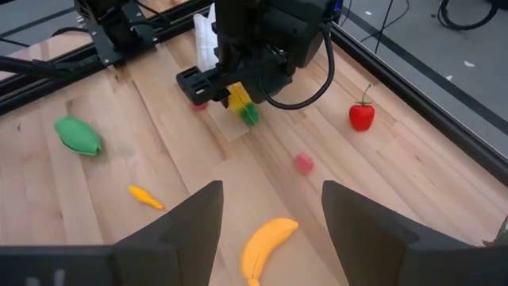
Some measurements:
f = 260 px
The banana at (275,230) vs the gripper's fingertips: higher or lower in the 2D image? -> Lower.
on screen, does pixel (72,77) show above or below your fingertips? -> Above.
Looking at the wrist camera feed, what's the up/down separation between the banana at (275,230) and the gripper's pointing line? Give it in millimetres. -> Down by 163 mm.
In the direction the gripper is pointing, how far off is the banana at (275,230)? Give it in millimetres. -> 172 mm.
